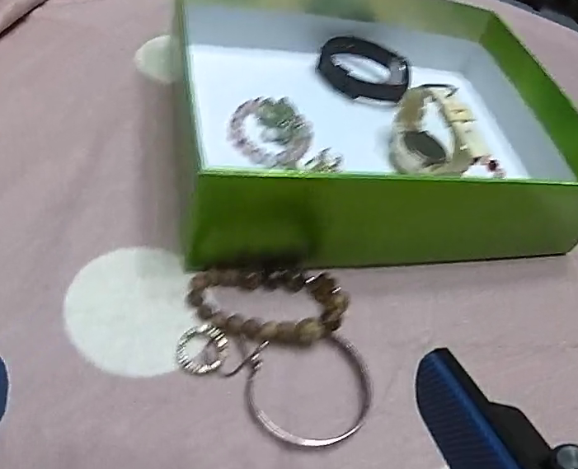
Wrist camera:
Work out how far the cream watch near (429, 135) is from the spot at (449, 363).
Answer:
Roughly 0.261 metres.
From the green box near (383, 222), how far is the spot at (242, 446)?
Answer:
Roughly 0.122 metres.
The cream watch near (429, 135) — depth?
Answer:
Roughly 0.340 metres.
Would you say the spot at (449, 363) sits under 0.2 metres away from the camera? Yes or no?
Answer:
Yes.
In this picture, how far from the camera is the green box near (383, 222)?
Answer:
Roughly 0.243 metres.
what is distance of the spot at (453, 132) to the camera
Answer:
Roughly 0.289 metres.
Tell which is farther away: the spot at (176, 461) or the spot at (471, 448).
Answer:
The spot at (176, 461).
